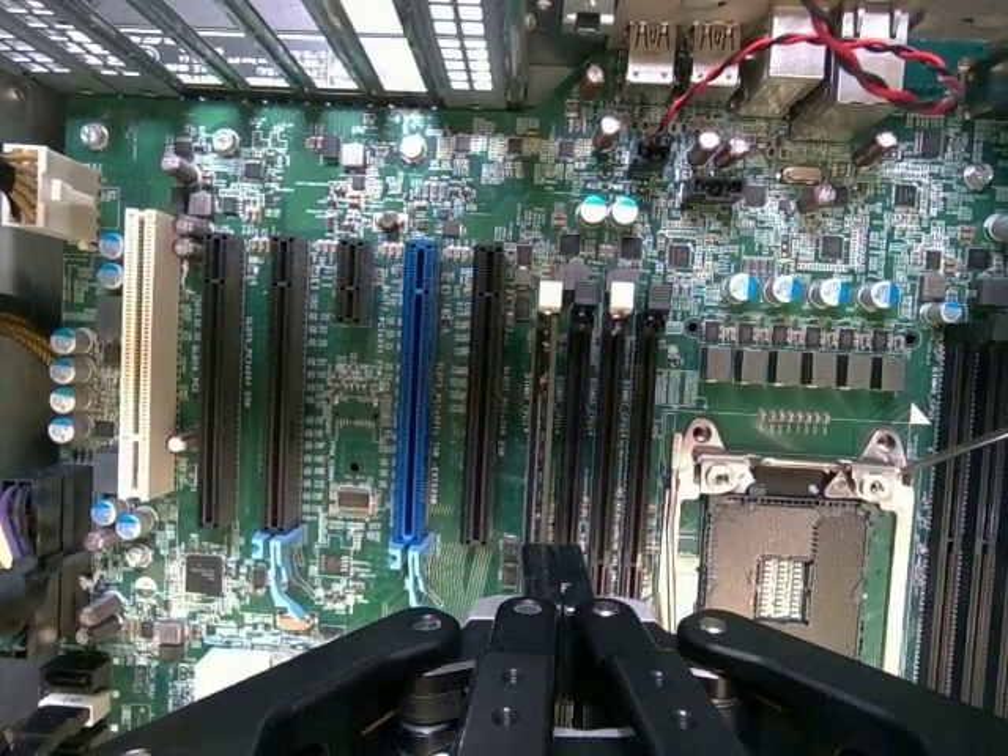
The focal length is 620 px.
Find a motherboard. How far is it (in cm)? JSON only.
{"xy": [411, 345], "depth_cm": 18.5}
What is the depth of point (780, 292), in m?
0.181
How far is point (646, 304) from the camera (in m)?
0.176
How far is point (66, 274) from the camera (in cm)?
19.4
